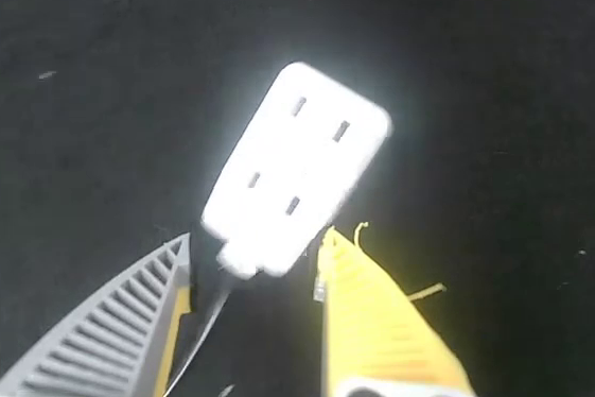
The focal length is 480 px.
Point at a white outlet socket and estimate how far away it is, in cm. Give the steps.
Location: (298, 160)
Opposite edges: (232, 273), (344, 86)
Apparent size = sqrt((344 - 232)**2 + (273 - 86)**2) = 218 px
Actual size ~ 6.3 cm
Distance from the camera = focal length * actual size / apparent size = 480 * 6.3 / 218 = 13.9 cm
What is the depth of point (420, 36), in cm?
14.5
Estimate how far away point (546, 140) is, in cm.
14.9
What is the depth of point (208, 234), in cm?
14.8
